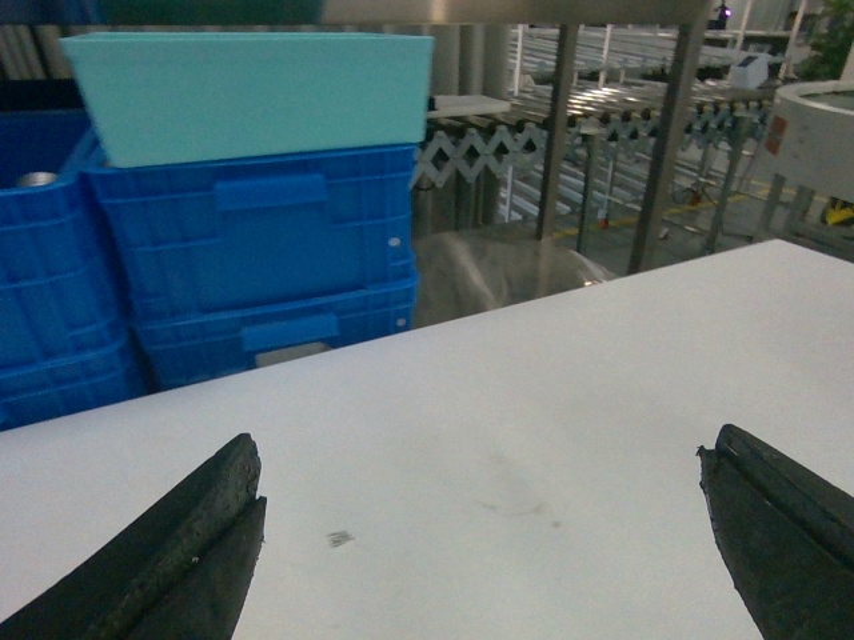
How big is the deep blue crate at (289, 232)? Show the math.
Physical span ≈ 29.7 cm
Endpoints: (115, 237), (410, 229)
Span in pixels = √((410 − 115)² + (237 − 229)²) = 295 px
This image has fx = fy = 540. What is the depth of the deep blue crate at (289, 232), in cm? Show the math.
Distance from the camera = focal length × physical span / span in pixels = 540 × 29.7 / 295 = 54.4 cm
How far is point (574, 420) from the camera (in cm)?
51.3
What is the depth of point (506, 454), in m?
0.47
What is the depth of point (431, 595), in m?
0.35
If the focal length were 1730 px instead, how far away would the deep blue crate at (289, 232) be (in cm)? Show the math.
Distance from the camera = focal length × physical span / span in pixels = 1730 × 29.7 / 295 = 174.2 cm
